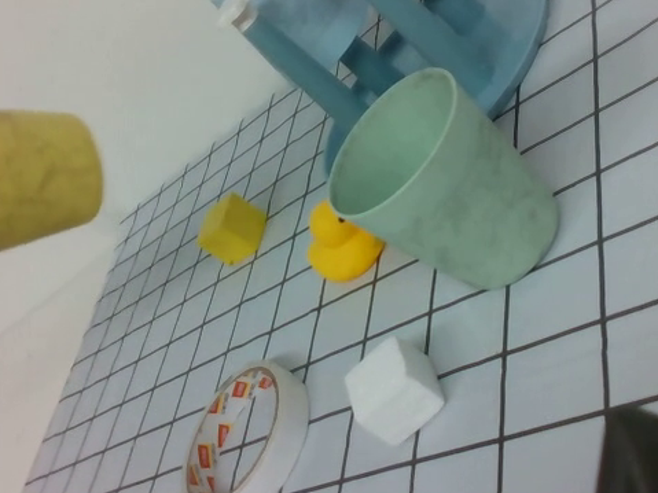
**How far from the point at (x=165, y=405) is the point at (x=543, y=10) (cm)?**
approx. 33.7 cm

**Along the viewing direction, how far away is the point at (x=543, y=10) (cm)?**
approx. 43.9 cm

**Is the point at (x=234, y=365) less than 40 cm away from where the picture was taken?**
nope

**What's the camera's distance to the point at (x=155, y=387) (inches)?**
approx. 22.6 in

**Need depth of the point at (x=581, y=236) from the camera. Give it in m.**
approx. 0.342 m

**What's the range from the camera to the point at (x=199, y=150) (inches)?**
approx. 31.6 in

